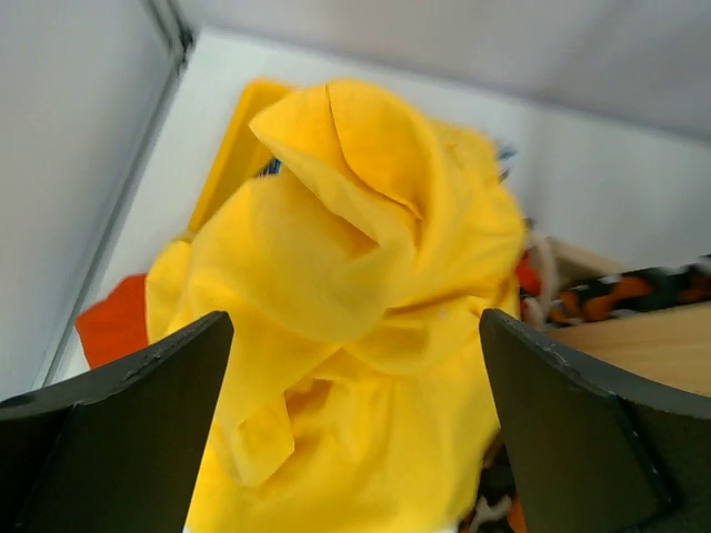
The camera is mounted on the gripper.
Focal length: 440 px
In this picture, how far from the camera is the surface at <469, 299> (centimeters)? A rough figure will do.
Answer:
The depth is 26 centimeters.
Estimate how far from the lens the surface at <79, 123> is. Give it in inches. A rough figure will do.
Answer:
Maybe 17 inches.
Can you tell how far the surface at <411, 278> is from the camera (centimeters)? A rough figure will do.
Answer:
Approximately 24 centimeters.
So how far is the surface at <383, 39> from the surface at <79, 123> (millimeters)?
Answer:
That's roughly 337 millimeters.
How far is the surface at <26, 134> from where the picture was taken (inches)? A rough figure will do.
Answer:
Roughly 15 inches from the viewpoint.
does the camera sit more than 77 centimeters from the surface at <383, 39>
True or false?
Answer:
False
